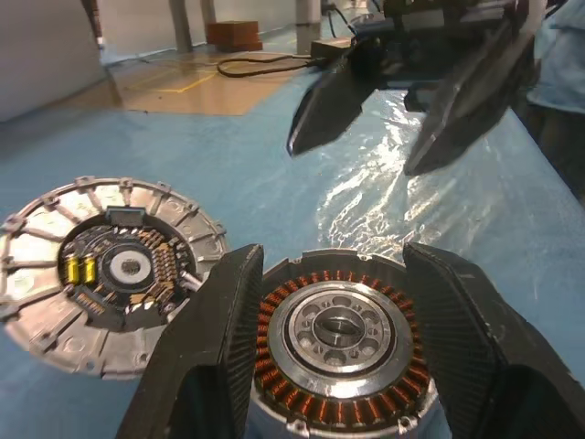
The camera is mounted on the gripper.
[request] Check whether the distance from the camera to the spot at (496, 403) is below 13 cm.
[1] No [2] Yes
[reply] 2
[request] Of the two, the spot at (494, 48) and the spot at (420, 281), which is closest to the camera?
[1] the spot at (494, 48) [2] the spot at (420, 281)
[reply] 2
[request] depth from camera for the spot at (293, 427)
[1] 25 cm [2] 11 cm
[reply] 2
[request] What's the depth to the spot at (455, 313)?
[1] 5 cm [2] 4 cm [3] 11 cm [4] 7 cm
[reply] 4
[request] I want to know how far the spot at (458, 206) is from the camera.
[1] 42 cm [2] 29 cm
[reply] 2
